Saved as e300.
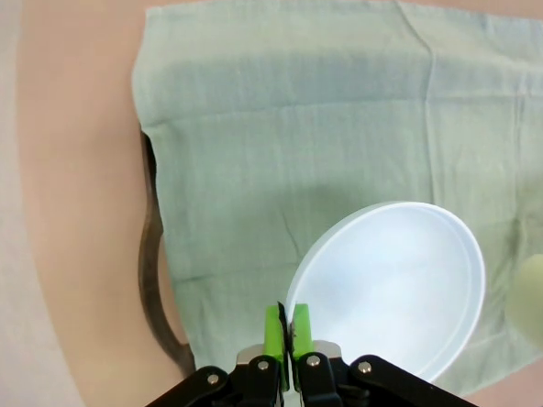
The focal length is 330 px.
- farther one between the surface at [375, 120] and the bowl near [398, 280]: the surface at [375, 120]
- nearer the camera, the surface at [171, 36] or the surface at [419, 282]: the surface at [419, 282]
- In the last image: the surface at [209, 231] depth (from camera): 22.0 centimeters
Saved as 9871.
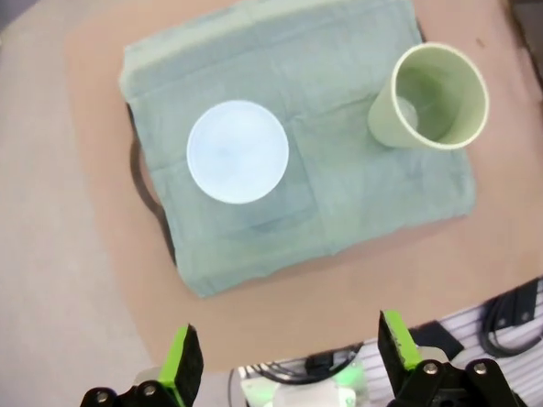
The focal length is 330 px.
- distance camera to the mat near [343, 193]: 39.6 centimeters
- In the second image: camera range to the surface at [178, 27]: 38.7 centimeters
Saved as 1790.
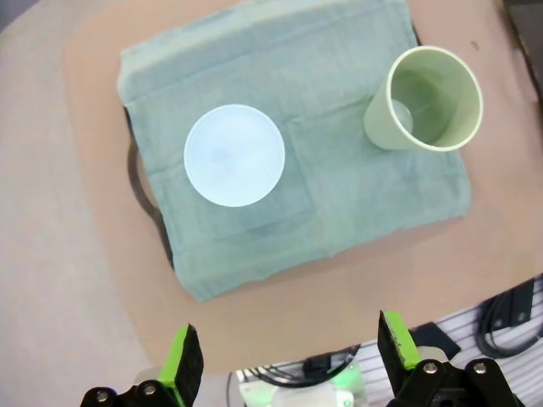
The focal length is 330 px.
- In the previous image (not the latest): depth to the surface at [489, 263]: 43.6 centimeters
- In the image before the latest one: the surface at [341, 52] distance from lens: 38.6 centimeters
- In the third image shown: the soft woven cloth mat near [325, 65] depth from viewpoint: 39.3 centimeters
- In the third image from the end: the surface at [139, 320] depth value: 21.9 centimeters
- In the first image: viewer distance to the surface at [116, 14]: 19.1 centimeters
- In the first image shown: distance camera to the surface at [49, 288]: 20.1 centimeters
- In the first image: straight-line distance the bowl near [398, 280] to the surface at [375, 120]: 11.8 centimeters
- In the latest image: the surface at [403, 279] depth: 44.1 centimeters
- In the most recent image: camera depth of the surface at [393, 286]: 44.2 centimeters
